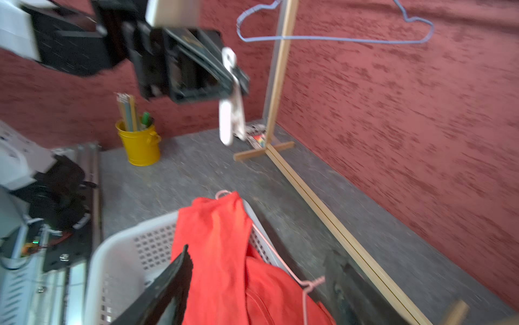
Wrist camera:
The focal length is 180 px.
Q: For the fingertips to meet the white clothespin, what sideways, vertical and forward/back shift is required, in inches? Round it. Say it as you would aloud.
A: left by one inch, up by two inches, forward by four inches
